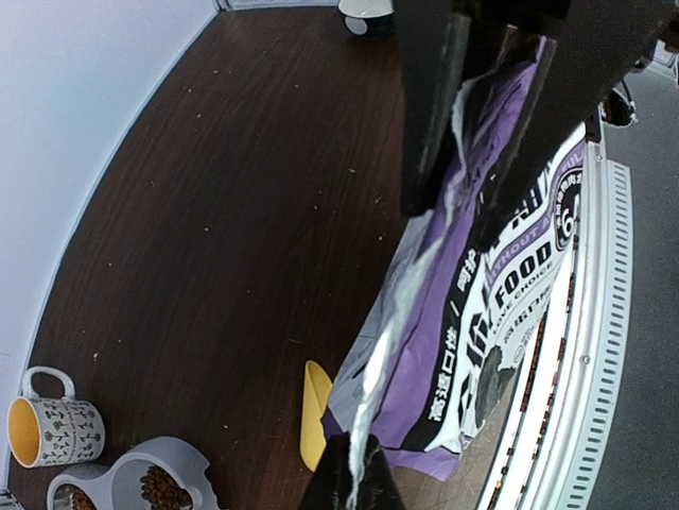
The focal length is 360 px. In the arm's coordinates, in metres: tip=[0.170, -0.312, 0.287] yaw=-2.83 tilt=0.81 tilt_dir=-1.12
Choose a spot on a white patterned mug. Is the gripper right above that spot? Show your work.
White patterned mug: pixel (62, 425)
Spot straight below the gripper: (392, 414)
Error right in the image ≈ -0.381 m
Error up in the image ≈ -0.053 m
Image right, in the arm's axes = (cos(yaw), sin(yaw)) = (cos(-2.83), sin(-2.83)) = (-0.952, -0.307)
Image up, in the arm's axes = (-sin(yaw), cos(yaw)) = (0.307, -0.952)
Move = error right × image right + error up × image up = -0.381 × (-0.952, -0.307) + (-0.053) × (0.307, -0.952) = (0.346, 0.167) m
Target = tip + move = (0.170, -0.312) + (0.346, 0.167) = (0.516, -0.145) m
Distance to move = √(0.346² + 0.167²) = 0.384 m
Lined up (within 0.02 m)? 0.384 ≥ 0.02, so no
